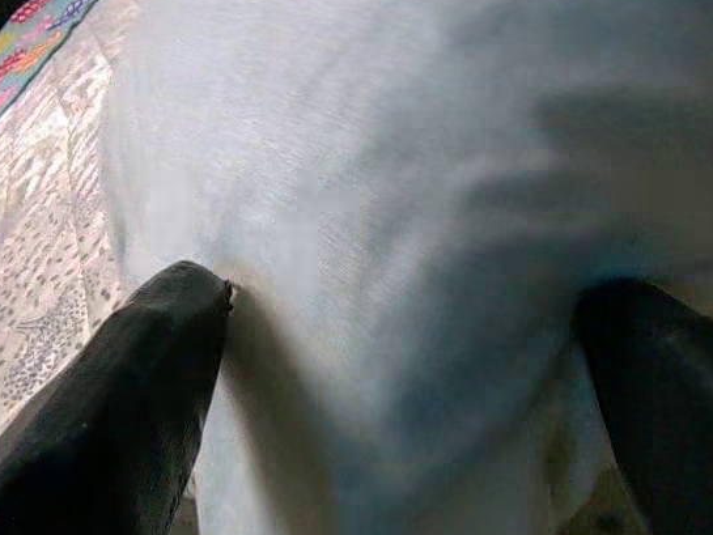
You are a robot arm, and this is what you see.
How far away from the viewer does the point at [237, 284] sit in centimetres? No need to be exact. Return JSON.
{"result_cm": 10}
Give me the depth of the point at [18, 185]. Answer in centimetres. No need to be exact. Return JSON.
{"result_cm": 70}
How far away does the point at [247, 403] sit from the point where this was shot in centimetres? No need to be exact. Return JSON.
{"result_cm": 10}
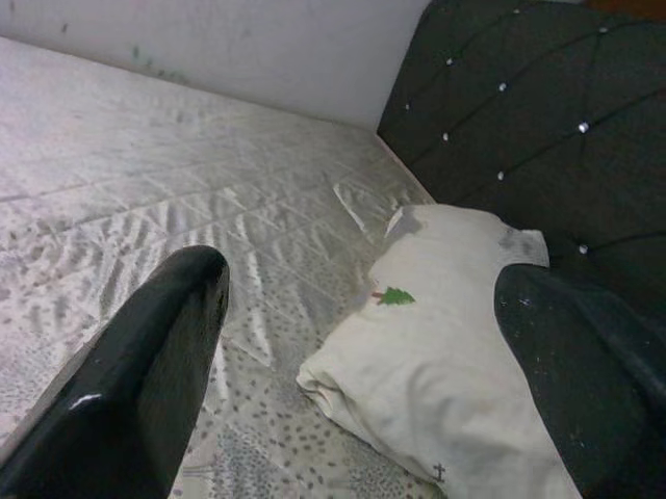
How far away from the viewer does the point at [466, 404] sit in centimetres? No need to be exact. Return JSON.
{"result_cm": 46}
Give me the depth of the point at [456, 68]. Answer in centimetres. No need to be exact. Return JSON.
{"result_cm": 122}
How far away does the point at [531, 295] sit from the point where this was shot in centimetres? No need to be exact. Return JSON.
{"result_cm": 9}
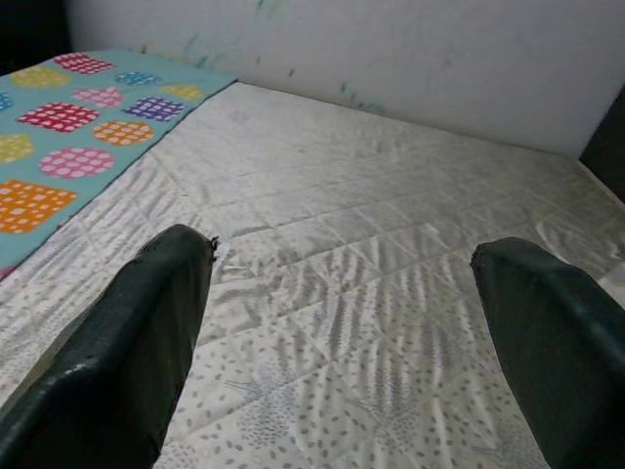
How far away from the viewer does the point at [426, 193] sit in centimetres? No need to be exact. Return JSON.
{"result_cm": 96}
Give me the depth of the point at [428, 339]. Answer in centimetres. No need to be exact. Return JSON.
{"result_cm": 59}
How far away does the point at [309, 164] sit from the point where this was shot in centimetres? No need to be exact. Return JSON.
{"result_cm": 97}
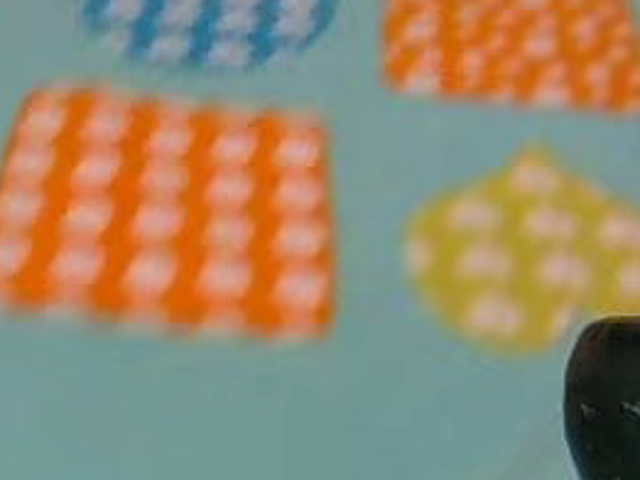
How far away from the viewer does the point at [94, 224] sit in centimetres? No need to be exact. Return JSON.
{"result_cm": 38}
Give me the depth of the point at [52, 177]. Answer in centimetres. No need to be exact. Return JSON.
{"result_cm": 40}
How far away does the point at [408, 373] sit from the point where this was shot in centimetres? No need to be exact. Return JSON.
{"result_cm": 35}
